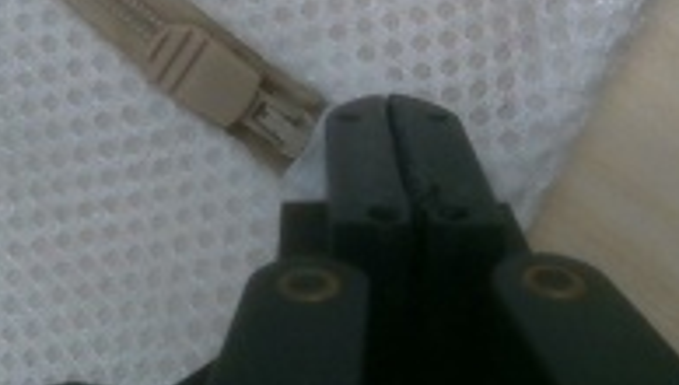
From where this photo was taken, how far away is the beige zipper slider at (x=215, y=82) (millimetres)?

109 mm

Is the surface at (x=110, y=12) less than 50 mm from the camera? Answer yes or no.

No

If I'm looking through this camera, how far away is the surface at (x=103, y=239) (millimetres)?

116 mm

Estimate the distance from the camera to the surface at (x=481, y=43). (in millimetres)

105 mm

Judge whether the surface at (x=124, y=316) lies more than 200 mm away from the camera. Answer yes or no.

No

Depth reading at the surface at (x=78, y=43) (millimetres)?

113 mm

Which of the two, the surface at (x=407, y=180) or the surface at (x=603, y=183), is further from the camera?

The surface at (x=603, y=183)

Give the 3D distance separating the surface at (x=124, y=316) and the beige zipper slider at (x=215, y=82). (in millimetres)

37 mm

